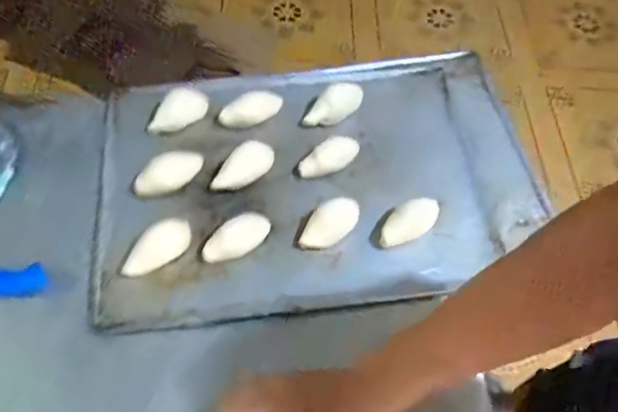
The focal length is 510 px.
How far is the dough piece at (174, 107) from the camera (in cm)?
63.5
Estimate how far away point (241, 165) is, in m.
0.588
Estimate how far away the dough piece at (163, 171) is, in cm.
58.9
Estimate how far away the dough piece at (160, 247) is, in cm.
55.3
